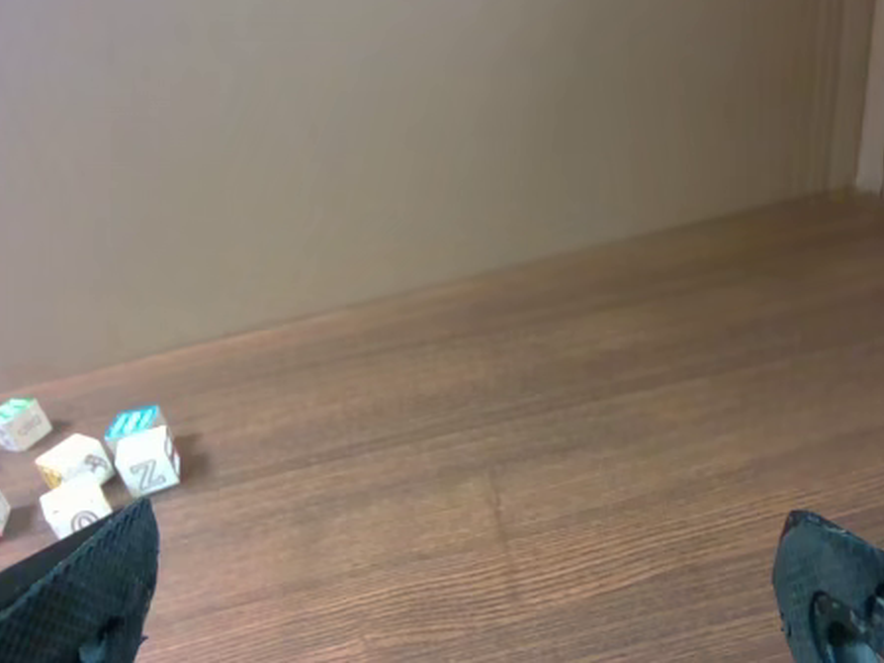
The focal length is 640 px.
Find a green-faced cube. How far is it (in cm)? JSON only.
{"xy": [18, 424], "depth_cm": 49.3}
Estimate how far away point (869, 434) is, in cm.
35.9
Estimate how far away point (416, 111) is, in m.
0.58
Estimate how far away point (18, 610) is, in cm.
6.6
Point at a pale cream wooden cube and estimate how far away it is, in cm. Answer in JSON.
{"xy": [74, 505], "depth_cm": 37.8}
